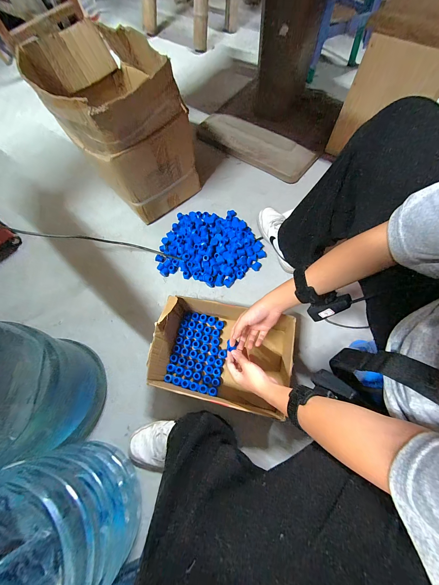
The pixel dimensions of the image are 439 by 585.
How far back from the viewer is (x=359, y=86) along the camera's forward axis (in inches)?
25.48

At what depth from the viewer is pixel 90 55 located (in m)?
0.65

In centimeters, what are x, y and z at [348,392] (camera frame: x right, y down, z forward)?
(18.0, 13.9, 31.3)

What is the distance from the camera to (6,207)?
81.5cm

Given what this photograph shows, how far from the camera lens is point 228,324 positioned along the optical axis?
644 millimetres

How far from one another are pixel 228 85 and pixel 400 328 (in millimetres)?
1426

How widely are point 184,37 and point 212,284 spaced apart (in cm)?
137.9

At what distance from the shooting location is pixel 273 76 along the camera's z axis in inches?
35.26

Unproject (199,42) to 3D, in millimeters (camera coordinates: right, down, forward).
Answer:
(-104, -1272, 1141)

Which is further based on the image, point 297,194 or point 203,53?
point 203,53

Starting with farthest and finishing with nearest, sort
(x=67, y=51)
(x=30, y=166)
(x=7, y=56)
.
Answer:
(x=7, y=56), (x=30, y=166), (x=67, y=51)

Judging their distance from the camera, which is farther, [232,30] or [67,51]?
[232,30]

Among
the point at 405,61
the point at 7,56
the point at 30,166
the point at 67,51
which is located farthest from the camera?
the point at 7,56

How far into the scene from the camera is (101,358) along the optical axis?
603mm

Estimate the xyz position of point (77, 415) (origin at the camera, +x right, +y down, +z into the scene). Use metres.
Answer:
(-0.314, 0.271, 0.495)

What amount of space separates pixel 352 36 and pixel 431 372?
151.4 cm

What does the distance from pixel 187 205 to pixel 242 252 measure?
282 millimetres

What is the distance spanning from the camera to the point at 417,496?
0.17 meters

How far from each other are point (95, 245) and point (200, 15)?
122.3 centimetres

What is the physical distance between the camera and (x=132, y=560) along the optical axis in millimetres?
433

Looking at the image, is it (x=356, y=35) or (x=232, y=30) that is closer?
(x=356, y=35)

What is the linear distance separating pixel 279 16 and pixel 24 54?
71.6 cm

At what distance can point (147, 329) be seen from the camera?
655mm
